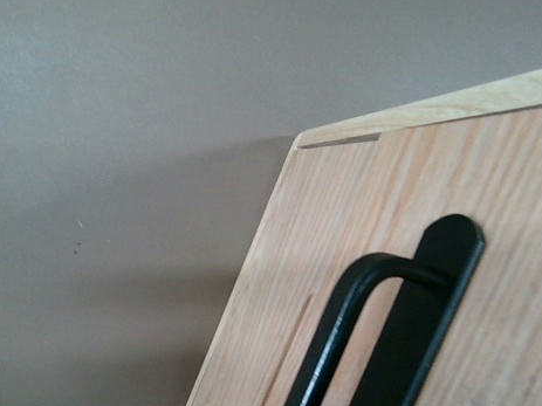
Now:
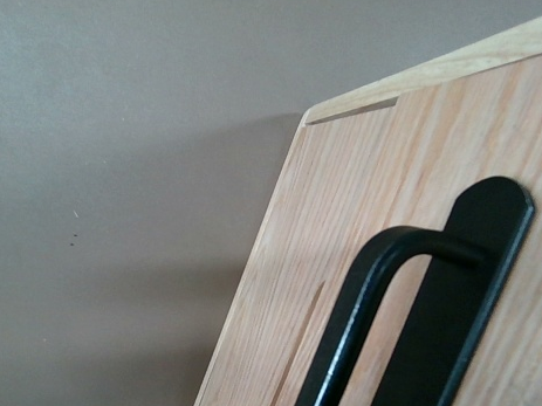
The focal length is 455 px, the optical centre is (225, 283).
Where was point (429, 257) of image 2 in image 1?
[401, 279]
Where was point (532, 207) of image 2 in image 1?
[482, 242]
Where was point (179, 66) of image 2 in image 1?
[182, 89]
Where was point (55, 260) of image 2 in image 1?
[59, 266]
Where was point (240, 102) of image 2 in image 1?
[237, 124]
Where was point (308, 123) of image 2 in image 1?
[300, 147]
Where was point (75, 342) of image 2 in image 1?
[75, 344]
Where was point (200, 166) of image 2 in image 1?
[199, 182]
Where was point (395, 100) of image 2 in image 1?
[377, 135]
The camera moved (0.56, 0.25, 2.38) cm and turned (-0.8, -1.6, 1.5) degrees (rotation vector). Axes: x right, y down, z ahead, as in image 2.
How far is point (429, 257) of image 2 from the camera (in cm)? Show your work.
Match in image 1: (401, 279)
Lens distortion: small
Without the rotation = (401, 279) rotated by (0.8, 1.6, -1.5) degrees = (416, 268)
Parallax in x = 416 − 429 = -13 px
Pixels from centre = 416 − 225 = 191 px
Depth = (focal length × move right − pixels from centre × move ahead) / parallax = (455 × 0.56 − 191 × 2.38) / (-13) = (254.8 − 454.58) / (-13) = -199.78 / (-13) = 15.4 cm
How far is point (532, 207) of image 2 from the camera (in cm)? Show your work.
Match in image 1: (482, 242)
Lens distortion: small
Without the rotation = (482, 242) rotated by (0.8, 1.6, -1.5) degrees = (498, 228)
Parallax in x = 498 − 532 = -34 px
Pixels from centre = 498 − 225 = 273 px
Depth = (focal length × move right − pixels from centre × move ahead) / parallax = (455 × 0.56 − 273 × 2.38) / (-34) = (254.8 − 649.74) / (-34) = -394.94 / (-34) = 11.6 cm
